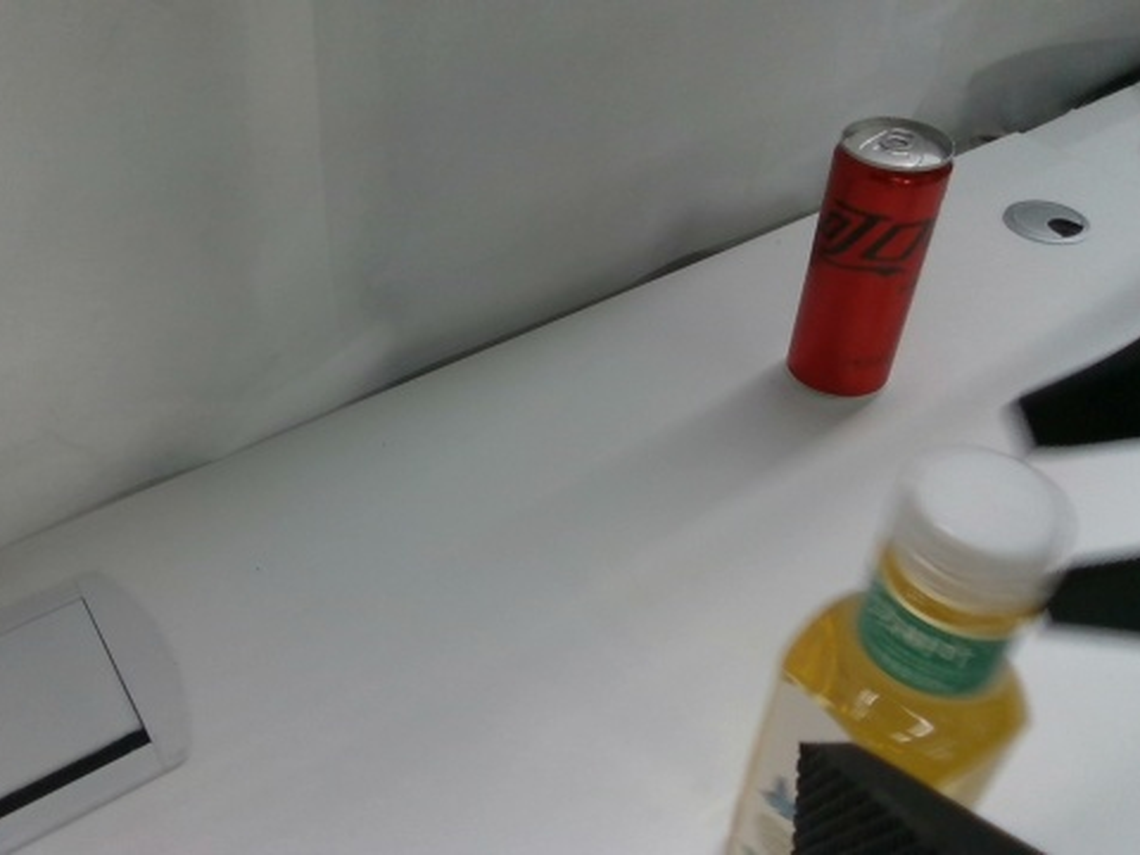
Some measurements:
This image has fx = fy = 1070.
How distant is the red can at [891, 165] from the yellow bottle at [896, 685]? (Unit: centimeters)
~32.2 cm
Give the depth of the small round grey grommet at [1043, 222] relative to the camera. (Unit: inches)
~26.7 in
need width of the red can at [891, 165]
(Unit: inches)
~2.0 in
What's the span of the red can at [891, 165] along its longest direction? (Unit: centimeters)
~13.7 cm
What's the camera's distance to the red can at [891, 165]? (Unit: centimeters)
~50.8 cm
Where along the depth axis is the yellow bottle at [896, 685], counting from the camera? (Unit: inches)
~10.5 in
